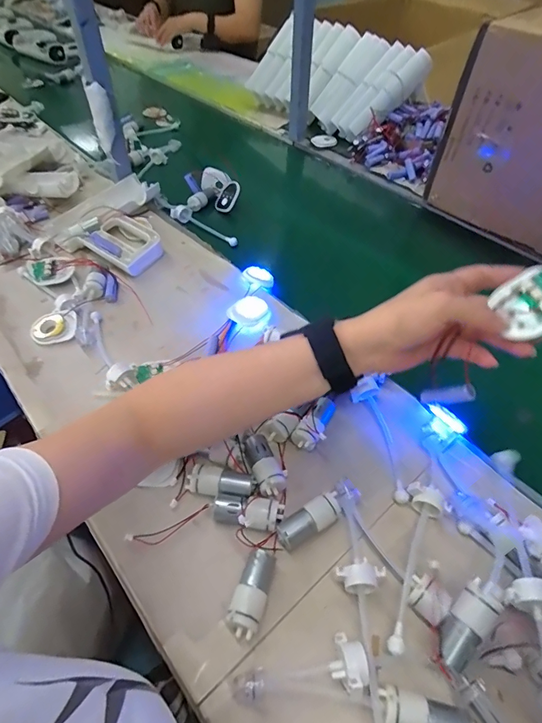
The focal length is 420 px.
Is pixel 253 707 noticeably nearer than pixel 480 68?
Yes

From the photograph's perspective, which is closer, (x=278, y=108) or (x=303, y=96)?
(x=303, y=96)

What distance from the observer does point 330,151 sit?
0.955 meters

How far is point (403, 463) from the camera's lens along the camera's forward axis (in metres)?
0.424

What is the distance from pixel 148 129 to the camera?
103.3cm

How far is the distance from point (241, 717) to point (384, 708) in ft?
0.326

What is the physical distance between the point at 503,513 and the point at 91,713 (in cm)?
34.1

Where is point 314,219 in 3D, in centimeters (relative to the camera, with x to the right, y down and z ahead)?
(13.1, -42.6, 124.7)

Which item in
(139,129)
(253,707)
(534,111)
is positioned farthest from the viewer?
(139,129)

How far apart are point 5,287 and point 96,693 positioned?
0.576 metres

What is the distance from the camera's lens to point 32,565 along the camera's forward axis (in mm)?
506

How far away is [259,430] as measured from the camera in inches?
17.27

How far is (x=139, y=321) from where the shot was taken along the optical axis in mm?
558

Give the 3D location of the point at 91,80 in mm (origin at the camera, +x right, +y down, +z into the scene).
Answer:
(-278, -436, 644)

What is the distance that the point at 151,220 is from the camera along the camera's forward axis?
0.715m

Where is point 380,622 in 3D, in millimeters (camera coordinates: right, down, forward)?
(89, 212, 338)

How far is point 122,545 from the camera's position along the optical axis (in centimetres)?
36.4

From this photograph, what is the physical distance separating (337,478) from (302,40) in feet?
2.877

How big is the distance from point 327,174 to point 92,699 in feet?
3.650

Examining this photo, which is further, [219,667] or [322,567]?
[322,567]

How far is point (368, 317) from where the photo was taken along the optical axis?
32.1cm

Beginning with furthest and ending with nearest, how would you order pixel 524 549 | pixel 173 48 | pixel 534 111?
pixel 173 48 → pixel 534 111 → pixel 524 549

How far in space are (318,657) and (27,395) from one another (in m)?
0.410
